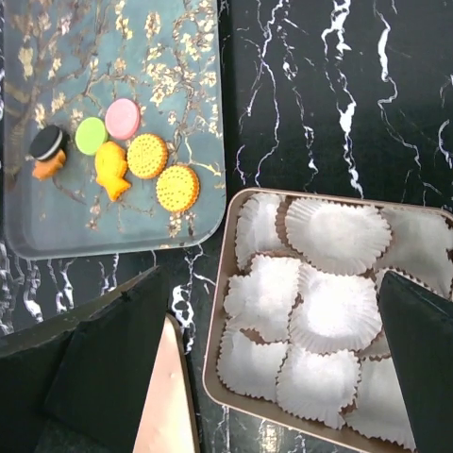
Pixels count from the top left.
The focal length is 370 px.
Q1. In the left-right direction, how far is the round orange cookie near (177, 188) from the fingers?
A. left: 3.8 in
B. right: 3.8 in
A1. A.

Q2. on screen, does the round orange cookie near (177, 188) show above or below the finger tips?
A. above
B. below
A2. A.

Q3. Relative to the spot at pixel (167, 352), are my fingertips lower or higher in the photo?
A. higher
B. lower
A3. A.

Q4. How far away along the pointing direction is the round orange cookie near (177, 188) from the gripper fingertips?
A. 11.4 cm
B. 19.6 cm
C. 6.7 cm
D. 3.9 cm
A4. B.

